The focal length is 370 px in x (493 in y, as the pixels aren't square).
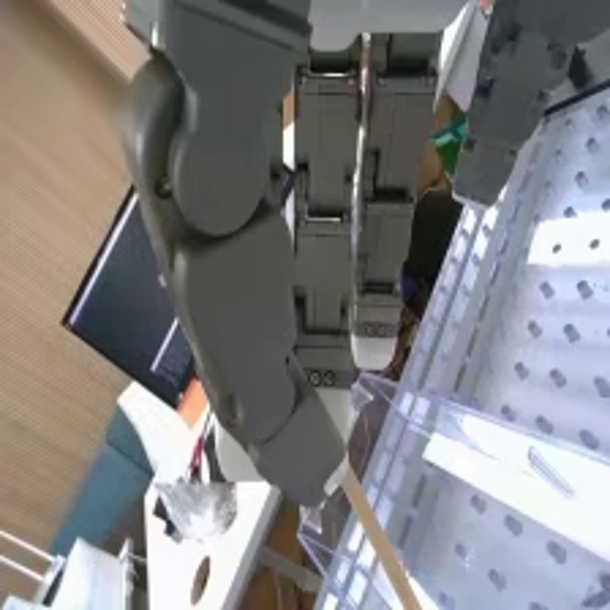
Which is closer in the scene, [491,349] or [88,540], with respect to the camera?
[491,349]

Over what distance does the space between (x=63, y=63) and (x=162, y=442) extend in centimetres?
181.8

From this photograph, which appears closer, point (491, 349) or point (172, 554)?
point (491, 349)

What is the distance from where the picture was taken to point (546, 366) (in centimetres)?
25.5

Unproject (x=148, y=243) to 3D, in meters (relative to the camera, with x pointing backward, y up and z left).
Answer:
(-0.889, 0.108, 0.383)

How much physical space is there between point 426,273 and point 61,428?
2.33 metres

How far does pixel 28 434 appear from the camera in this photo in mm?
2201

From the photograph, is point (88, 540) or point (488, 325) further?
point (88, 540)

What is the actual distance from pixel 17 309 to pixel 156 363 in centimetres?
185.5

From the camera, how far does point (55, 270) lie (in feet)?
7.37

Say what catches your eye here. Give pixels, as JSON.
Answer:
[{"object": "chopstick", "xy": [382, 546]}]

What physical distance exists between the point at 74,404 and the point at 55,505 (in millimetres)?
467

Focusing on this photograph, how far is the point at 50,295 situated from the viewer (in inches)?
88.06

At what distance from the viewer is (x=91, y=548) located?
1051 millimetres

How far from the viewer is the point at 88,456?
7.618 feet

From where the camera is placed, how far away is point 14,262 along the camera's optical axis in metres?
2.17

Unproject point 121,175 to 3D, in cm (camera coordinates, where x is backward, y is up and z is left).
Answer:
(-238.9, 62.2, 120.9)

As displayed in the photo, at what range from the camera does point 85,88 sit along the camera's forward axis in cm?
229.0
